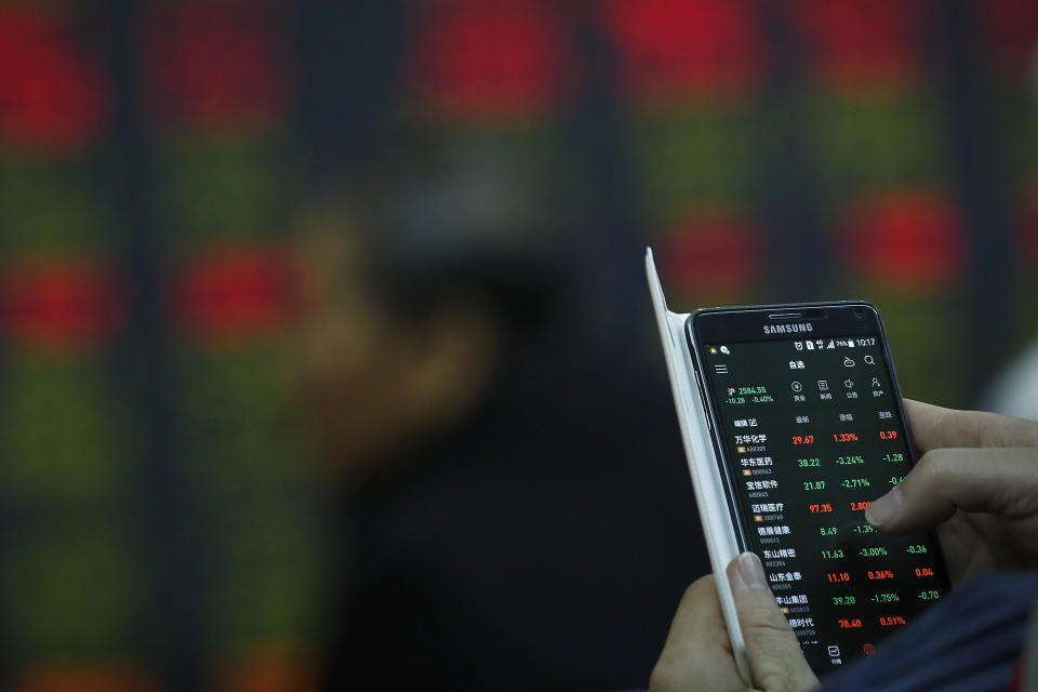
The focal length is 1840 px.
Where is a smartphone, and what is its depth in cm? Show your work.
Position in the image: (811, 467)
Endpoints: (759, 308), (869, 652)
Size in the image = √((869 - 759)² + (652 - 308)²) = 361 px
Physical size ≈ 14.2 cm
Depth = focal length · physical size / size in the image = 1840 · 14.2 / 361 = 72.4 cm
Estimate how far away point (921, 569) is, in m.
0.71
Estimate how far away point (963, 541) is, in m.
0.74
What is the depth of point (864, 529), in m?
0.71
